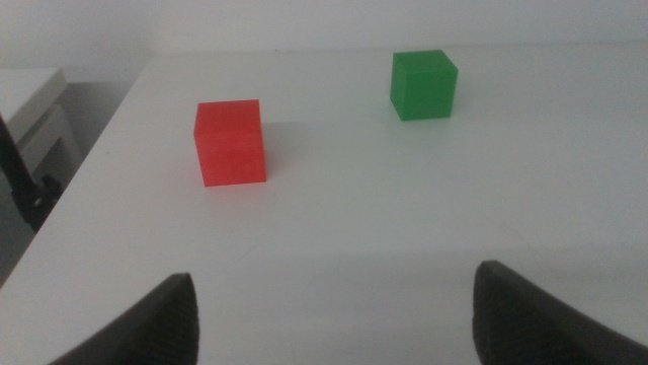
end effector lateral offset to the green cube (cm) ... 9.0 to the right
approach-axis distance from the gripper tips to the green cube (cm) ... 33.4
